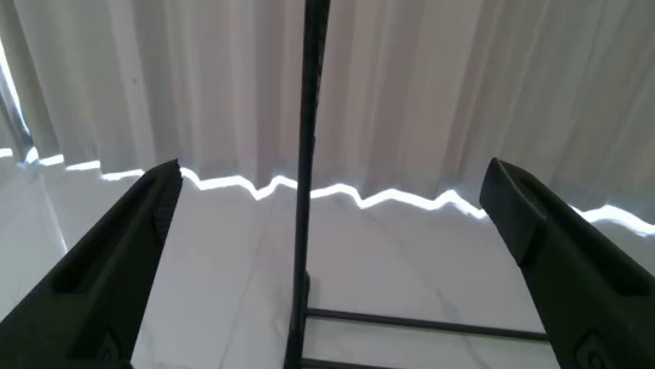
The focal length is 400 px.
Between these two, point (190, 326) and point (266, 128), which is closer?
point (190, 326)

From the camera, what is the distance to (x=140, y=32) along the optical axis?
3.557ft

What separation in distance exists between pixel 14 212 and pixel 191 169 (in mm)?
544

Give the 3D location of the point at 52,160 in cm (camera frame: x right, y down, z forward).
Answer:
(-99.4, -8.8, 136.1)

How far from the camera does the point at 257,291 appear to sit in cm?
103.0

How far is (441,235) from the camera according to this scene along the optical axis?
4.279 ft

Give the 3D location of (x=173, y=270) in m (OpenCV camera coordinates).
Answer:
(-0.417, 0.235, 1.048)

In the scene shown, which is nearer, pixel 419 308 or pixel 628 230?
pixel 419 308

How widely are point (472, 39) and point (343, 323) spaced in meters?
0.812

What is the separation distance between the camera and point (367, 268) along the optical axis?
3.775ft

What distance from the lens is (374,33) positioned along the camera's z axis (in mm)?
1086

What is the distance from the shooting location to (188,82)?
117.7 cm

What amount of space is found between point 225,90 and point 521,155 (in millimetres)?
965

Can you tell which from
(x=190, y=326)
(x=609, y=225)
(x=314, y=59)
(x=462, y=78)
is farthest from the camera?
(x=609, y=225)

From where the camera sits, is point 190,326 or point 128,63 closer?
point 190,326

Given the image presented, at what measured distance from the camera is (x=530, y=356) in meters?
0.957

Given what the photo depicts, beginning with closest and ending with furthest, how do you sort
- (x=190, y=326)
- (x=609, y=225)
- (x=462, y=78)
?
(x=190, y=326) → (x=462, y=78) → (x=609, y=225)

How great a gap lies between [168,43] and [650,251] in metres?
1.613

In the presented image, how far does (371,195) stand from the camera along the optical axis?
1410 millimetres

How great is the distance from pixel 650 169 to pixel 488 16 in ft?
2.430

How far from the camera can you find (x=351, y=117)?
1.214 metres

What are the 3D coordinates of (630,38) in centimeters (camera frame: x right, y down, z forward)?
(80.5, -39.0, 110.3)

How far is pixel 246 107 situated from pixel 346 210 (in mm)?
477
